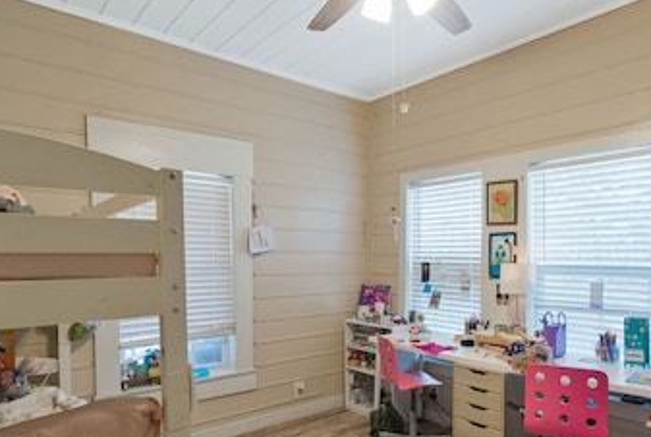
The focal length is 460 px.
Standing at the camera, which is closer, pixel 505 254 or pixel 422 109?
pixel 505 254

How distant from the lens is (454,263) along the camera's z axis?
3.56 metres

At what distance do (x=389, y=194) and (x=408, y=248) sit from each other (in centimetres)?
54

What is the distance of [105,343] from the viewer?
10.0 ft

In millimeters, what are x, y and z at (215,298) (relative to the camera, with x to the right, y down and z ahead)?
(-768, 609, 3506)

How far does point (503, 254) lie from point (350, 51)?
185cm

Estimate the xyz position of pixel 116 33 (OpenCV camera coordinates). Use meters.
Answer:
(-1.28, -1.16, 3.25)

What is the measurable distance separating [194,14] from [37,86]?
39.0 inches

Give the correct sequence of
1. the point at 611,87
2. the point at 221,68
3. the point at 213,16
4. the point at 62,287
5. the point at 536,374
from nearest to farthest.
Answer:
the point at 62,287
the point at 536,374
the point at 611,87
the point at 213,16
the point at 221,68

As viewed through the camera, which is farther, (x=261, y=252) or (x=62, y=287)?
(x=261, y=252)

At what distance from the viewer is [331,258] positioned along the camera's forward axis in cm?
408

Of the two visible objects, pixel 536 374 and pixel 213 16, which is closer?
pixel 536 374

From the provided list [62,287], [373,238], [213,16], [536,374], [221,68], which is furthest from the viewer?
[373,238]

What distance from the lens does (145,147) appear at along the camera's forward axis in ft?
10.7

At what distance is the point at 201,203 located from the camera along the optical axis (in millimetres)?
3507

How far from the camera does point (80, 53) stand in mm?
3126

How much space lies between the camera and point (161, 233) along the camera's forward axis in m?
1.28

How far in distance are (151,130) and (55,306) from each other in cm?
235

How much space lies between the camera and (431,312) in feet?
12.2

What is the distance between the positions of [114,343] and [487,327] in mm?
2486

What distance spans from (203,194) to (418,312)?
6.41ft

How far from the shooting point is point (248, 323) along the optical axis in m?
3.61

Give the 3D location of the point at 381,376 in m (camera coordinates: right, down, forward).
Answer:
(0.45, 1.20, 3.36)
